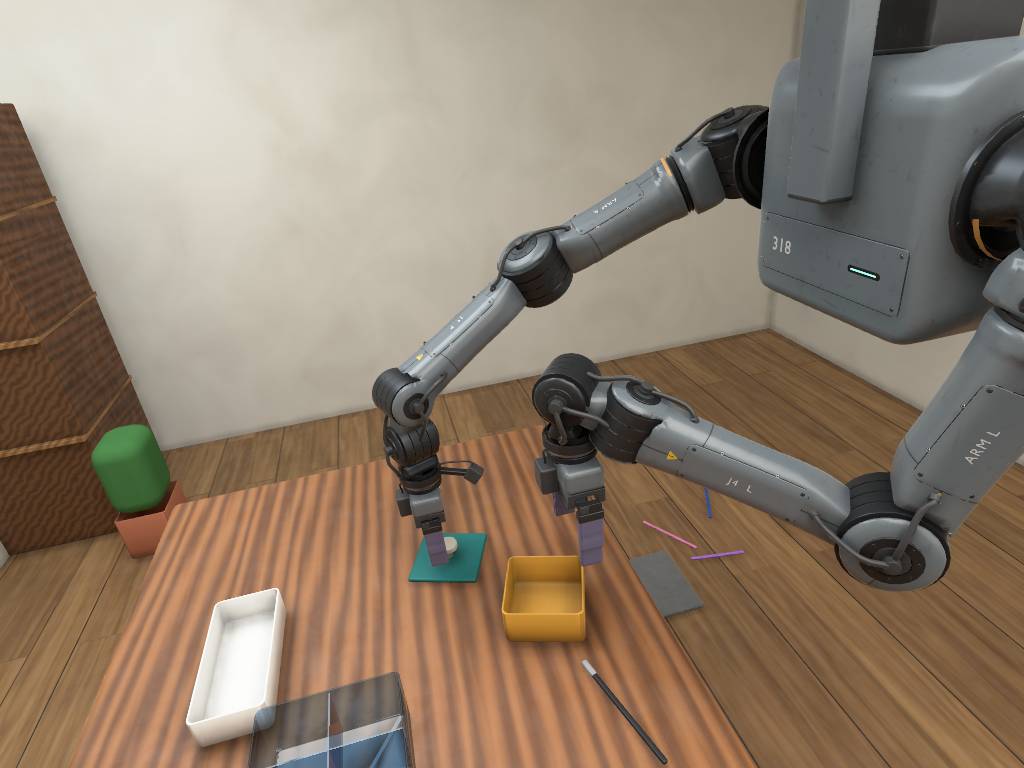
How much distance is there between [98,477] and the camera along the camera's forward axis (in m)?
2.39

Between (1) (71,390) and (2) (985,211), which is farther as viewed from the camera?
(1) (71,390)

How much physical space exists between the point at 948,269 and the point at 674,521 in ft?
5.86

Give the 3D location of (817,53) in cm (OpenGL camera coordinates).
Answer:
(29.7, 32.2, -59.3)

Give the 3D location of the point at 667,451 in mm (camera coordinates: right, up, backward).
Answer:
(169, -73, -663)

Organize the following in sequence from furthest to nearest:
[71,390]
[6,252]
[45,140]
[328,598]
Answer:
[45,140]
[71,390]
[6,252]
[328,598]

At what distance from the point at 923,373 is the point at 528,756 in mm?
2658

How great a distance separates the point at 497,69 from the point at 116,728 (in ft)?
8.88

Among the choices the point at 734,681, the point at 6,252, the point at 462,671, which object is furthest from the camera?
the point at 6,252

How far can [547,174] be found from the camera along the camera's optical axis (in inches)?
117.12

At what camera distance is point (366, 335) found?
121.51 inches

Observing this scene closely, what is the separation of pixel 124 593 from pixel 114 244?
1469mm

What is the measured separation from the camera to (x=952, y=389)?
533 millimetres

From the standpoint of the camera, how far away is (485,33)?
265.6cm

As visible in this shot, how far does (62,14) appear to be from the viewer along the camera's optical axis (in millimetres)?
2284

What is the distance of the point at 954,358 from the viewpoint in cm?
250.3

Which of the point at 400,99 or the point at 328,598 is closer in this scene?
the point at 328,598

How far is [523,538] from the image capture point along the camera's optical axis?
3.651ft

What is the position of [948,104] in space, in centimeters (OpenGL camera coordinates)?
(36.9, 23.6, -51.6)

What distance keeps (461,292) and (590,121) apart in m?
1.03

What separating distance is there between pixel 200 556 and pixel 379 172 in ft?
6.82

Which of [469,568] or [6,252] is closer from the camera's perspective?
[469,568]

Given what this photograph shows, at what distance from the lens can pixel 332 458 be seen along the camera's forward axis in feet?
9.35
